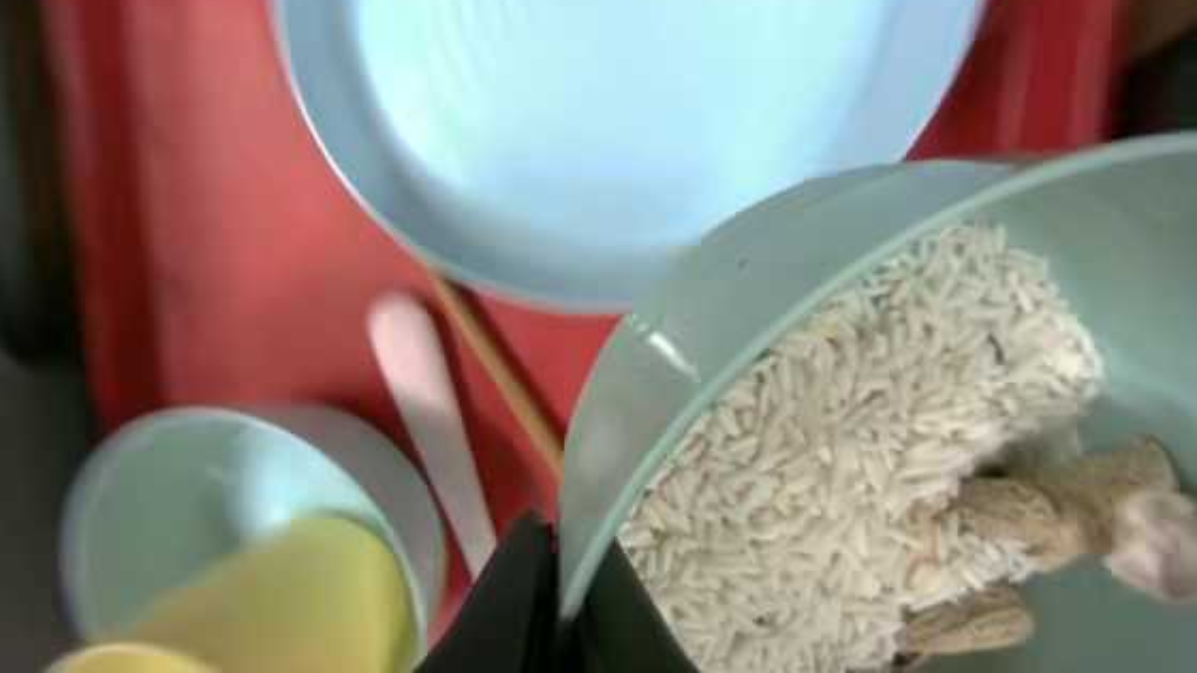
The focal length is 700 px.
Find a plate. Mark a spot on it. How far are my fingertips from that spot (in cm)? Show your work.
Where the fingertips would meet: pixel (556, 542), depth: about 9.5 cm
Plate: pixel (586, 71), depth: about 20.7 cm
Ahead = object depth - fingertip depth = 20.7 - 9.5 = 11.2 cm
Right of the fingertips: about 0.9 cm
Down from the fingertips: about -9.9 cm
Total distance = sqrt(ahead^2 + right^2 + down^2) = sqrt(11.2^2 + 0.9^2 + (-9.9)^2) = 15.0 cm
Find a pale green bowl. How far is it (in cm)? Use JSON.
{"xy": [1131, 210], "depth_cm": 10.8}
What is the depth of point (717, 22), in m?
0.196
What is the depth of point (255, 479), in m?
0.249
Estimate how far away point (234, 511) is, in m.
0.250
